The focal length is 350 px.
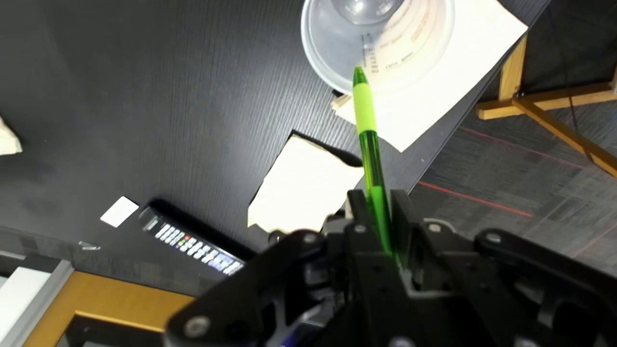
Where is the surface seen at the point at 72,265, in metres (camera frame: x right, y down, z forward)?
(-1.546, 0.590, 2.293)

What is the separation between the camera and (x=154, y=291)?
93.00 inches

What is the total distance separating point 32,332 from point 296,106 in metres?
2.43

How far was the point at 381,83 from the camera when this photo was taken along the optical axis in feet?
0.82

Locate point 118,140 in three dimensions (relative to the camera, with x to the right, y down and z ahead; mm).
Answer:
(-233, -41, 429)

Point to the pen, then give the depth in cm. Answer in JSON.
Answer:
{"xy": [368, 140], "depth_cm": 18.1}

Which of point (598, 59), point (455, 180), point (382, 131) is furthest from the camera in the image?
point (455, 180)

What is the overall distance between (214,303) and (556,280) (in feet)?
0.31

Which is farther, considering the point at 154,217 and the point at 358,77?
the point at 154,217

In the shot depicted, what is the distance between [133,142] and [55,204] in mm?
200

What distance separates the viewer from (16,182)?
49.2 centimetres

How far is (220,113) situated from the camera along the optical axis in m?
0.39

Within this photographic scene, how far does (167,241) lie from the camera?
528mm

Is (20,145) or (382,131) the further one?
(20,145)

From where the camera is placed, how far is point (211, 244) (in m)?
0.52

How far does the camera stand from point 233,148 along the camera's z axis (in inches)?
16.65

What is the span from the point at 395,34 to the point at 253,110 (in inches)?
6.65

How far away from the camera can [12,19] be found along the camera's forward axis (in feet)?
1.11
